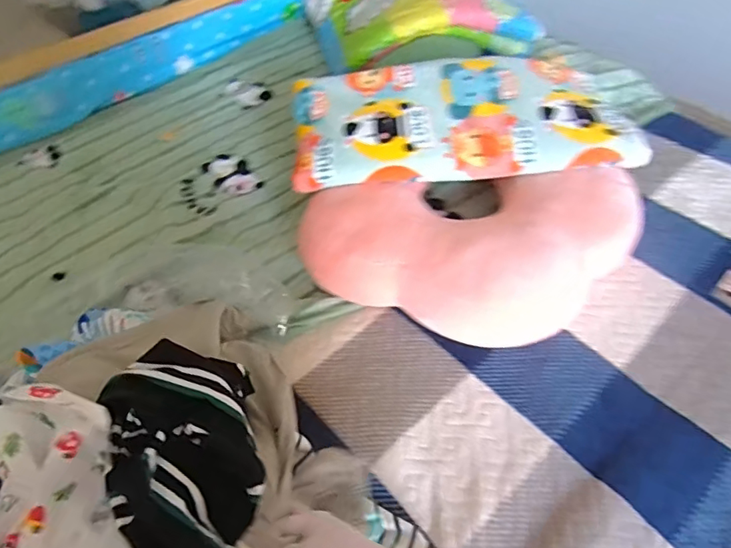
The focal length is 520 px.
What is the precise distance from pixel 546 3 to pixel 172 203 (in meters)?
1.893

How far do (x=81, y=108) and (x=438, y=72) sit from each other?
76.7 cm

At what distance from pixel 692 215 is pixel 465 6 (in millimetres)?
601

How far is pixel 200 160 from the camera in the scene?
41.05 inches

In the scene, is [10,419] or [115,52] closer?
[10,419]

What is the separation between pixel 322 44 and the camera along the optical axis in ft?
4.087

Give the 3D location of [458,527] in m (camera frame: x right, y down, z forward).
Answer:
(0.103, 0.281, 0.566)

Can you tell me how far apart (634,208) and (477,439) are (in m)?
0.429

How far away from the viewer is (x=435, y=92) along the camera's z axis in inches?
34.17

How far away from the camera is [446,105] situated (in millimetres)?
855

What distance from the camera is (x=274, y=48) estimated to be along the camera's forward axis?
51.50 inches

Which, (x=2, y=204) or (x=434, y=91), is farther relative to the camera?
(x=2, y=204)

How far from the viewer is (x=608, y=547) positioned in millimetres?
541

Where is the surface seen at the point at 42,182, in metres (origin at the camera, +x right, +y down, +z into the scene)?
(-0.635, -0.179, 1.047)

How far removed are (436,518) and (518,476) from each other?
0.107 metres

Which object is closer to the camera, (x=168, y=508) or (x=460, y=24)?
(x=168, y=508)

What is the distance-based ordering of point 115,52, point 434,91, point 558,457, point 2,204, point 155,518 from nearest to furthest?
1. point 155,518
2. point 558,457
3. point 434,91
4. point 2,204
5. point 115,52

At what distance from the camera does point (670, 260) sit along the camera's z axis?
0.790 meters

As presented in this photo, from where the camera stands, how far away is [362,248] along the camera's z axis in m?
0.714

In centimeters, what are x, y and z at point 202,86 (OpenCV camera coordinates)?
(-37.5, -43.1, 123.0)

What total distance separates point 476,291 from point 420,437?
19.8 centimetres

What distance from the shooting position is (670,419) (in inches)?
24.94

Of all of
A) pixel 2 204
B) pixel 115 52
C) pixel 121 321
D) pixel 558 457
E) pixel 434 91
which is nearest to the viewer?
pixel 558 457
